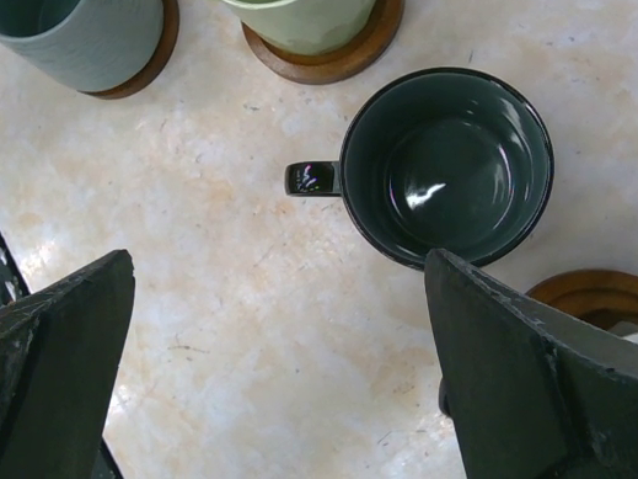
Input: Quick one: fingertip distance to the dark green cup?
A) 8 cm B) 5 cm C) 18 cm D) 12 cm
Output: C)
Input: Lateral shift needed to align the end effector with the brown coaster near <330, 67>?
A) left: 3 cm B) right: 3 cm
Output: B)
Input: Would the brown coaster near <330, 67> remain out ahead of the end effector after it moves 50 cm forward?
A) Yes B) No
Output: B)
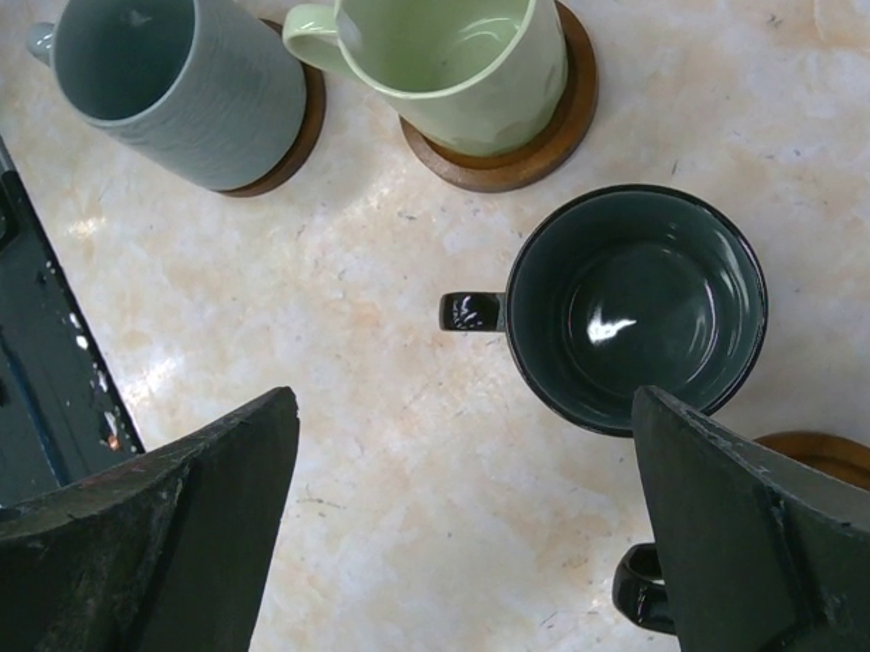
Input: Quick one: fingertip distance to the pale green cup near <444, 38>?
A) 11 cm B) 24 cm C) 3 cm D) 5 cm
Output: B)
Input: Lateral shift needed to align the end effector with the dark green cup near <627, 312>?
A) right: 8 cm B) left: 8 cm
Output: A)
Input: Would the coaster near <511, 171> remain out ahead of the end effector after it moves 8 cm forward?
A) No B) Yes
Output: B)
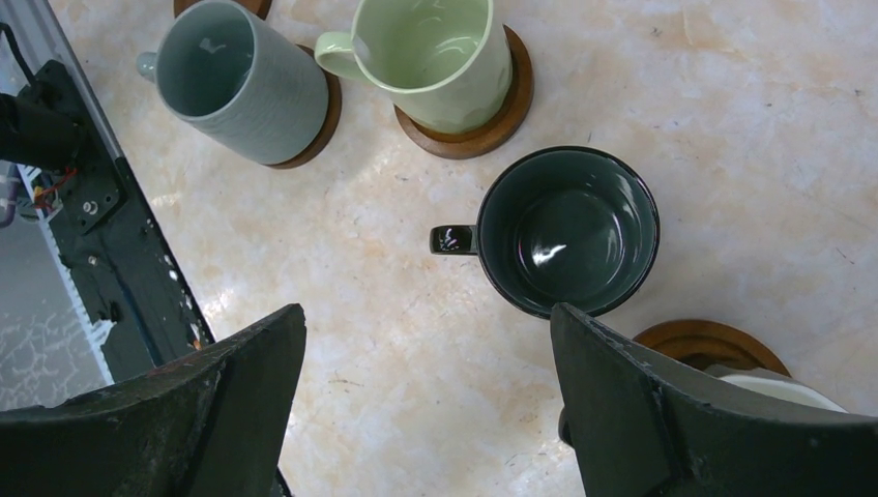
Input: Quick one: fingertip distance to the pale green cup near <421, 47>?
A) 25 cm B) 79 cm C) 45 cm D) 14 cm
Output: A)
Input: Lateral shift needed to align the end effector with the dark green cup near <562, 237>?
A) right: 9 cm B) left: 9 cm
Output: A)
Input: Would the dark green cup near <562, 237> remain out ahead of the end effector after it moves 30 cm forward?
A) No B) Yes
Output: A)
